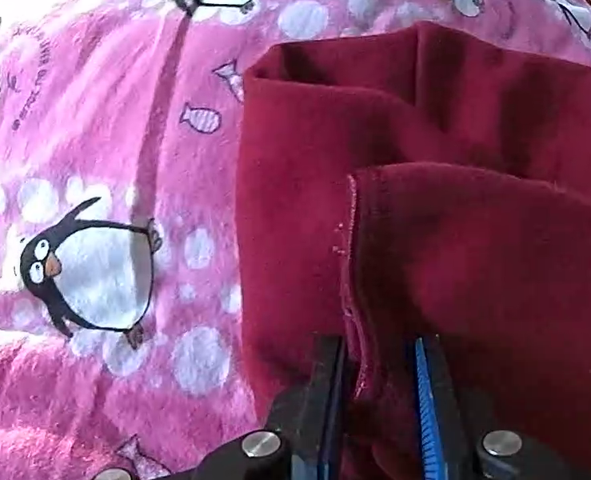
Q: the depth at pixel <460, 350> in millimetres? No need to be exact.
A: It's about 116 mm away.
Q: What's the spatial distance between pixel <574, 266> and pixel <197, 338> in millimetres? No need to be exact.
A: That's roughly 117 mm.
Q: From this vantage point, how far off is pixel <444, 271> in millimetres? No need to be exact.
A: I'd say 120 mm.
